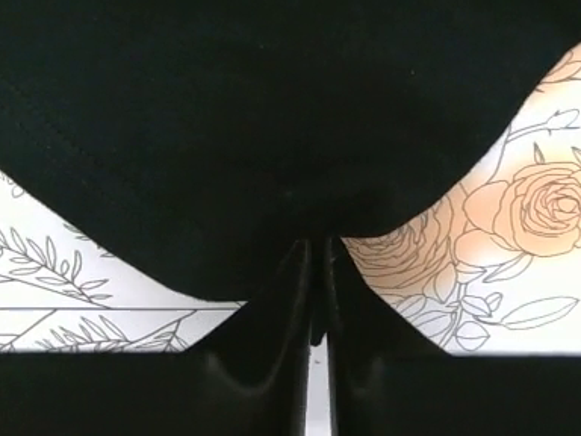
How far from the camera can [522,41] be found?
121 mm

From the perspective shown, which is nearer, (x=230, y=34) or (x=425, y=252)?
(x=230, y=34)

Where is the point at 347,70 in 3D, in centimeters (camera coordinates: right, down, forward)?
(1.2, -3.2, 12.7)

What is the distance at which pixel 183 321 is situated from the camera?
0.168 m

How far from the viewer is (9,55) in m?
0.135

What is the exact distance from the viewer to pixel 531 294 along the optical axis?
0.501ft

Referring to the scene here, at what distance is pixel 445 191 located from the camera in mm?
141

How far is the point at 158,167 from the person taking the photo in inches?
5.64

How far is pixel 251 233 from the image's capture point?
5.80 inches

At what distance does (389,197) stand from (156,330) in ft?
0.252

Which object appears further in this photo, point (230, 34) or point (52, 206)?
point (52, 206)

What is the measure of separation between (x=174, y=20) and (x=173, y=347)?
9.2cm

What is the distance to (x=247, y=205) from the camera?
145mm

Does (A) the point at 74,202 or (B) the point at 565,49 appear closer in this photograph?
(B) the point at 565,49

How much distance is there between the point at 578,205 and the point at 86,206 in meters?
0.121

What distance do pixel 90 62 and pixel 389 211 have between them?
0.253 ft

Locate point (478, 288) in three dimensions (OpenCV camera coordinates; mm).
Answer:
(49, 18, 154)

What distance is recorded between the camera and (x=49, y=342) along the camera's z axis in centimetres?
17.6

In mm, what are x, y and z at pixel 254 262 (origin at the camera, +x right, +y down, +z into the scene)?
(-9, 11, 152)

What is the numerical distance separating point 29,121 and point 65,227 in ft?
0.100
